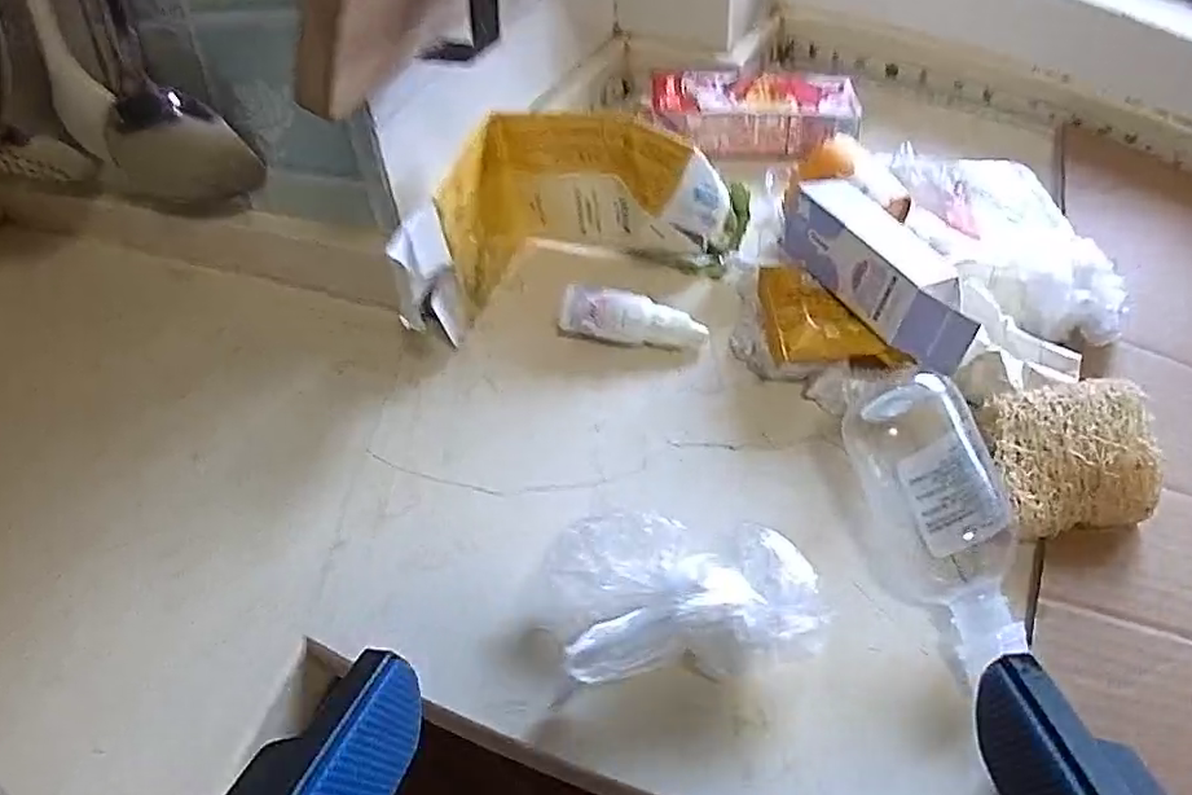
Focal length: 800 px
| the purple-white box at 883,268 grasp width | 0.048 m. |
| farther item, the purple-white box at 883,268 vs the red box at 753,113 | The red box. |
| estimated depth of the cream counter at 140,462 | 0.353 m. |
